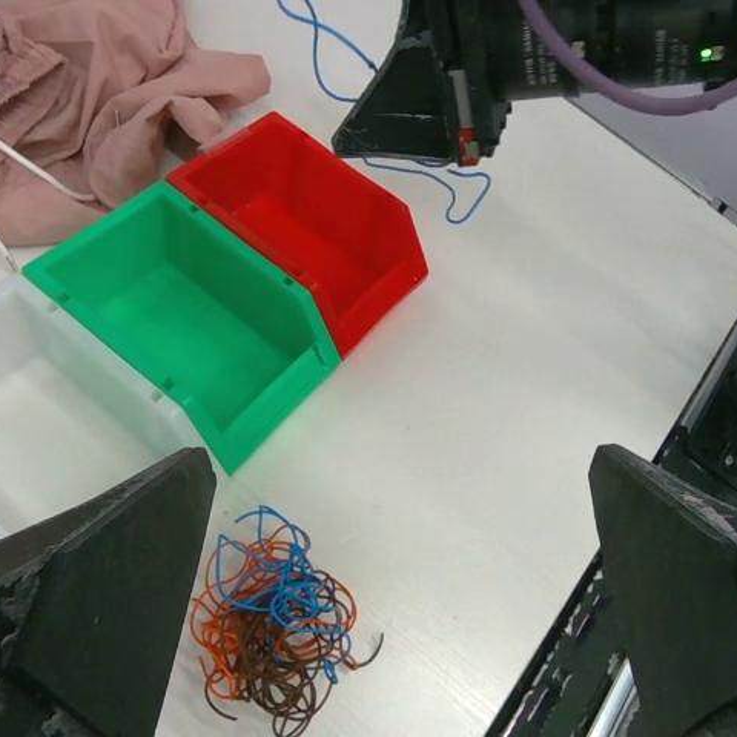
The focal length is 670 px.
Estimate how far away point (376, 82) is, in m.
0.347
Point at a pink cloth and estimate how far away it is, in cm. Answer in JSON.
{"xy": [69, 76], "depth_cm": 53.7}
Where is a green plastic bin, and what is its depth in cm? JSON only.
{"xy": [188, 303], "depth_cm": 51.9}
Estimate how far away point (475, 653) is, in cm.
44.9
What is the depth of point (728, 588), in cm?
8.4
